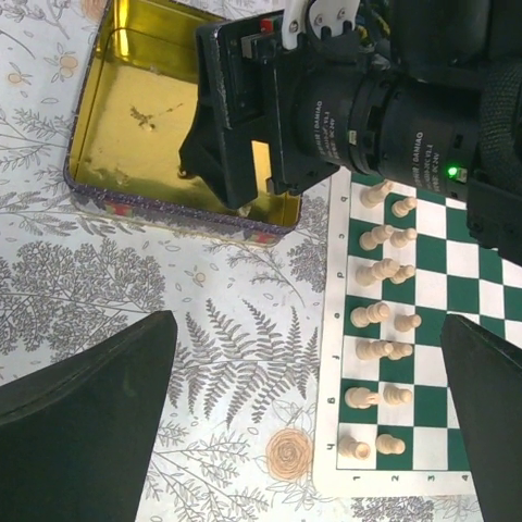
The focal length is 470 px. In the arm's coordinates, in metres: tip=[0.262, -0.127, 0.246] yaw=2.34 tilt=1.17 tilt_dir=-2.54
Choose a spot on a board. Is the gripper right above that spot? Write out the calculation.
Board: pixel (467, 283)
Spot straight below the gripper: (197, 365)
Error right in the picture ~ 0.264 m
Error up in the picture ~ 0.089 m
Picture right, in the arm's axes = (cos(yaw), sin(yaw)) = (cos(2.34), sin(2.34)) = (-0.696, 0.718)
Picture up, in the arm's axes = (-sin(yaw), cos(yaw)) = (-0.718, -0.696)
Move = error right * picture right + error up * picture up = 0.264 * (-0.696, 0.718) + 0.089 * (-0.718, -0.696) = (-0.248, 0.128) m
New position = tip + move = (0.262, -0.127) + (-0.248, 0.128) = (0.014, 0.001) m
Distance to move = sqrt((-0.248)**2 + 0.128**2) = 0.279 m
Lined up (within 0.02 m)? 0.279 >= 0.02, so no
